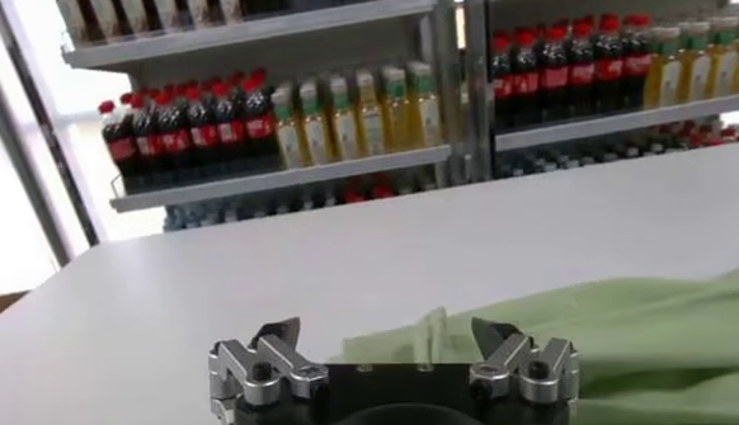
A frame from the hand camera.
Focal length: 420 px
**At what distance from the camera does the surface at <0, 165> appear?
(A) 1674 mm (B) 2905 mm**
(A)

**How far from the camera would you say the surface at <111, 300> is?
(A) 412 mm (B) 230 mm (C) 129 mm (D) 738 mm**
(A)

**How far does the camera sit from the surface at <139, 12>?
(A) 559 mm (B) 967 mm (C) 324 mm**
(B)

